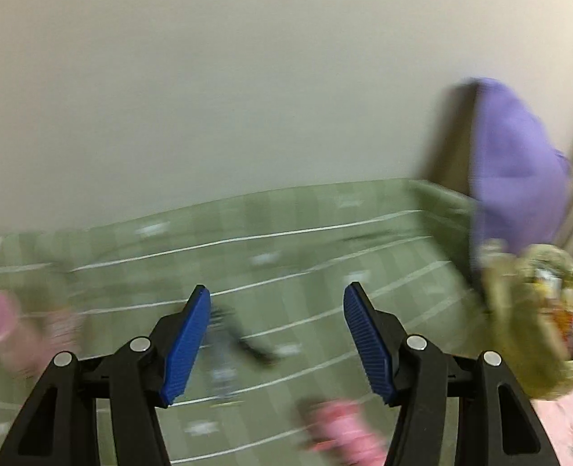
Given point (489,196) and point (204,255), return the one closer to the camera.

point (204,255)

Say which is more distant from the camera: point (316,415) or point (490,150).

point (490,150)

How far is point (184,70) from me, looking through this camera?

15.9 cm

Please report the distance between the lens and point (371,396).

21.8 cm

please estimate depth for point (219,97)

18.3 cm

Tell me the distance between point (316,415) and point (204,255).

16.8 cm

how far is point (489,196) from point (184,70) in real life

37.6 cm

